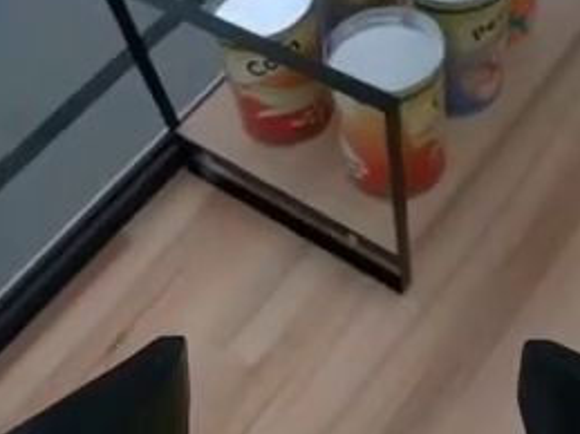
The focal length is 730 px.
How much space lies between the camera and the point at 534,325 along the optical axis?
453 millimetres

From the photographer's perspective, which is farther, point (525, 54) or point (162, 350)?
point (525, 54)

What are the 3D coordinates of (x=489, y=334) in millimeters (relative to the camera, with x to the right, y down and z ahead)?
(126, 75, 454)

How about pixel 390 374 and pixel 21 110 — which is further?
pixel 21 110

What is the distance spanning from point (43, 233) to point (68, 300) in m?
1.193

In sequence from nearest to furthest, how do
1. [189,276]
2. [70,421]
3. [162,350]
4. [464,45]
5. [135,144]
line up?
[70,421] → [162,350] → [464,45] → [189,276] → [135,144]

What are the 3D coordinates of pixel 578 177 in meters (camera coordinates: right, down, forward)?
(0.204, -0.027, 0.510)

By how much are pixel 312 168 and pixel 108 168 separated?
1319 millimetres

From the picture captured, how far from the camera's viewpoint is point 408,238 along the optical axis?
0.436 metres

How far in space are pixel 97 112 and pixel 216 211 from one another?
1.399 metres

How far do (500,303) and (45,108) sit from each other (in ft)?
5.402

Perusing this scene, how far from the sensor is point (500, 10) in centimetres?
43.8

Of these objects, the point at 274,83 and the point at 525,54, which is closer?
the point at 274,83

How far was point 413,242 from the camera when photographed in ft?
1.495

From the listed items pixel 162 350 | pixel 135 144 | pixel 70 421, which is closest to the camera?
pixel 70 421

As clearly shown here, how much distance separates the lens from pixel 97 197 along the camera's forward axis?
0.553 metres

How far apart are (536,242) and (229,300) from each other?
21.2cm

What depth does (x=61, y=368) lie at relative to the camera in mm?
489

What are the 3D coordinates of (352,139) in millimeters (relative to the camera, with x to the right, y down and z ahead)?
(37, -45, 432)

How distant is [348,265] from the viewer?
1.638 ft

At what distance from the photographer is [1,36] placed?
82.05 inches

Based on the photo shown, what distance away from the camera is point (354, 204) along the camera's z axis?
469 millimetres

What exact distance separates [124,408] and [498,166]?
482 mm
